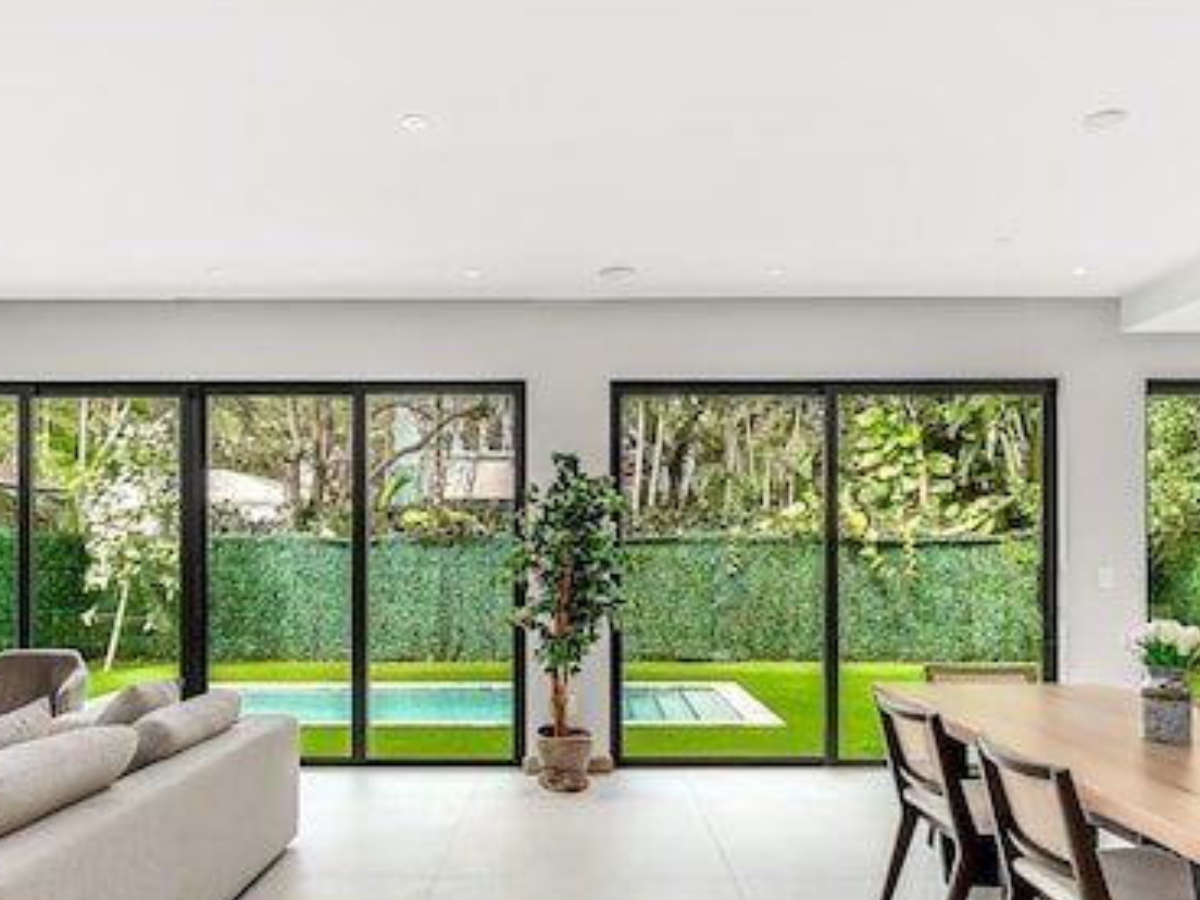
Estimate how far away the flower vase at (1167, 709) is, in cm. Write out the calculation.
Edge pixels: (1166, 665), (1168, 744)
Actual span ≈ 23.2 cm
Span in the image = sqrt((1168 - 1166)^2 + (744 - 665)^2) = 79 px
Focal length ≈ 1010 px
Depth = focal length * actual span / span in the image = 1010 * 23.2 / 79 = 296.6 cm
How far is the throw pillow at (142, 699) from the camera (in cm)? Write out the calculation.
Edge pixels: (95, 721), (177, 681)
Actual span ≈ 32.9 cm
Span in the image = sqrt((177 - 95)^2 + (721 - 681)^2) = 91 px
Depth = focal length * actual span / span in the image = 1010 * 32.9 / 91 = 365.2 cm
